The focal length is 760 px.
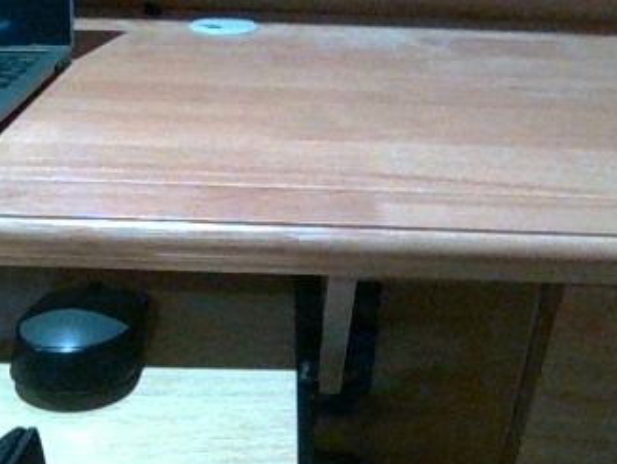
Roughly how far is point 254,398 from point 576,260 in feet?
0.509

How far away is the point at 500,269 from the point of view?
0.339 meters

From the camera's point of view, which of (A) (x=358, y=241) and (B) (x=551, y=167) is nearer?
(A) (x=358, y=241)

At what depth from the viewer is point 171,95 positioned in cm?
50.3

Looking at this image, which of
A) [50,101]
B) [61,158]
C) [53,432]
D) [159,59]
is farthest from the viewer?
[159,59]

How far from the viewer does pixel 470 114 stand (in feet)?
1.609

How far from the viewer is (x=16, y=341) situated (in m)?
0.338

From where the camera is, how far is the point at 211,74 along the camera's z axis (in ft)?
1.816

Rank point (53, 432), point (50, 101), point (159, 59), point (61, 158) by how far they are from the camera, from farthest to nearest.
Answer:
point (159, 59) > point (50, 101) > point (61, 158) > point (53, 432)

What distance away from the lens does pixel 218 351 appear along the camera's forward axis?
0.374 metres

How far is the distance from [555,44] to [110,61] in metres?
0.390

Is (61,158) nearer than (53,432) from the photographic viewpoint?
No

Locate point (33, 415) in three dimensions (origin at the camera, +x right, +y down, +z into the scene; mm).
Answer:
(-123, 82, 325)

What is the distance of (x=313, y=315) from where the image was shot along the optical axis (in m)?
0.401

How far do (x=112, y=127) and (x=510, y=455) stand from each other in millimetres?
289

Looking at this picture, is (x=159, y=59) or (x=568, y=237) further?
(x=159, y=59)

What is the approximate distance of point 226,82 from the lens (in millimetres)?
539

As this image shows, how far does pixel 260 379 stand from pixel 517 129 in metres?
0.227

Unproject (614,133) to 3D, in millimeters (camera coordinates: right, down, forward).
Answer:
(185, -59, 471)

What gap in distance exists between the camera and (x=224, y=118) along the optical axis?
461mm

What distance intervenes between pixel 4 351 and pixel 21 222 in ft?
0.267

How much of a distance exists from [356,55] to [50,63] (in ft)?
0.796

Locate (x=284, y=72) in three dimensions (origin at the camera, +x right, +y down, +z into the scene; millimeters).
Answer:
(-18, -117, 568)
